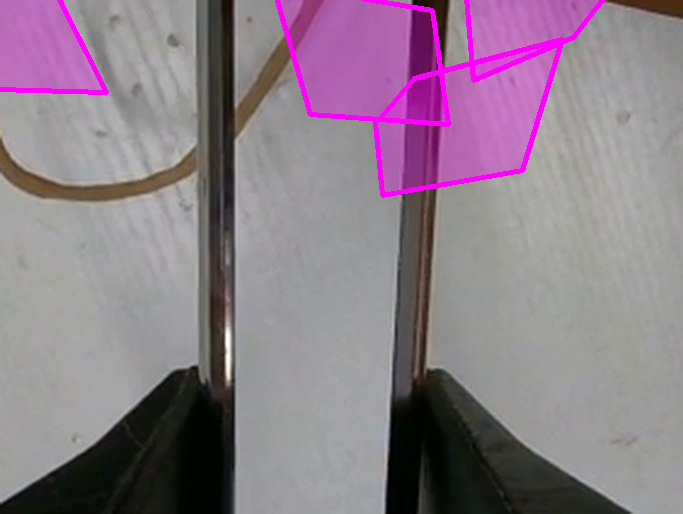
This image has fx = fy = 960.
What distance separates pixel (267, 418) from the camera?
I'd estimate 28.1 cm.

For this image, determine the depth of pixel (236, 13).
The depth is 23.7 cm.

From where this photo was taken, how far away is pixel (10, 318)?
Estimated at 27.0 cm.

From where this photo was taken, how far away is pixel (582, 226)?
The camera is 25.8 cm from pixel (582, 226).

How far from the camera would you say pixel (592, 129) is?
Approximately 24.8 cm.

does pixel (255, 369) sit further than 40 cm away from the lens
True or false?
false

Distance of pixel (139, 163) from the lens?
Roughly 25.2 cm.

